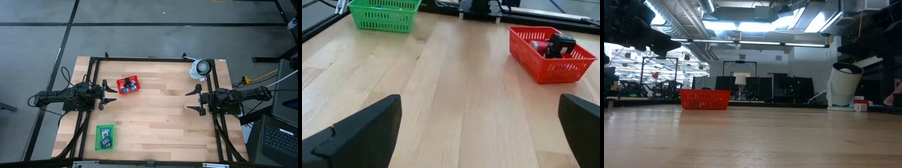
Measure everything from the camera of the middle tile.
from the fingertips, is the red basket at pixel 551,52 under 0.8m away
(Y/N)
Y
